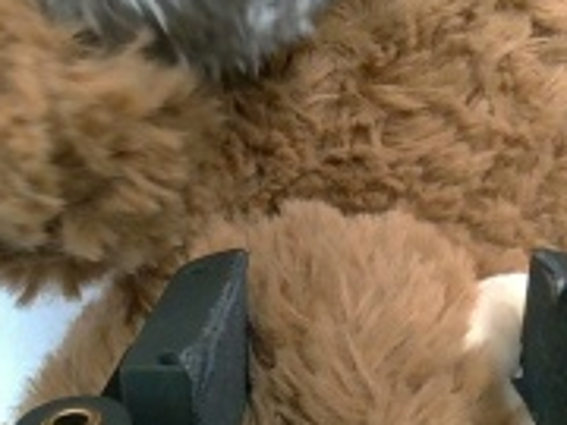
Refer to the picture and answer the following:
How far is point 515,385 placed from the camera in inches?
3.67

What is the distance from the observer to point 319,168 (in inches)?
4.94

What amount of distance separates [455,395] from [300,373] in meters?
0.021

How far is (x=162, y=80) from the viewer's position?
0.371 ft

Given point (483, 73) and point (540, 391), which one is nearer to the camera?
point (540, 391)

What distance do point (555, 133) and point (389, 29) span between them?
0.135ft

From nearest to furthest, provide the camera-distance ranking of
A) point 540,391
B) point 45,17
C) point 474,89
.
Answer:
point 540,391, point 45,17, point 474,89

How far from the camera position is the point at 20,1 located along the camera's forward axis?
0.353 feet

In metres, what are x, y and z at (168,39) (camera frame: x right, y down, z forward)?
(-0.018, -0.028, 0.114)

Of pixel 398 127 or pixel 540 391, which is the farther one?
pixel 398 127

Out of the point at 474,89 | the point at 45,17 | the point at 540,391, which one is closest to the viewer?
the point at 540,391

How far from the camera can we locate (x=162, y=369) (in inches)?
2.60

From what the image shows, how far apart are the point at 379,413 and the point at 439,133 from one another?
0.200 ft

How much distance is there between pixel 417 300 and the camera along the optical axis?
98mm

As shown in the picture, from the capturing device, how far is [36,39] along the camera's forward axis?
0.107 metres

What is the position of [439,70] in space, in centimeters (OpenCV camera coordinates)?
(2.9, -2.6, 12.8)

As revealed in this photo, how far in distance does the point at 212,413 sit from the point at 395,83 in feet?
0.251

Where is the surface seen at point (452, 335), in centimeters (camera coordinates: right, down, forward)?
(2.4, 1.7, 9.5)

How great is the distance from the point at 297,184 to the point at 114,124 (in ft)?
0.113

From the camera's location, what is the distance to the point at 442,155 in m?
0.128

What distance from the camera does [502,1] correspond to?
0.131 meters

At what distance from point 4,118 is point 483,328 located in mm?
76
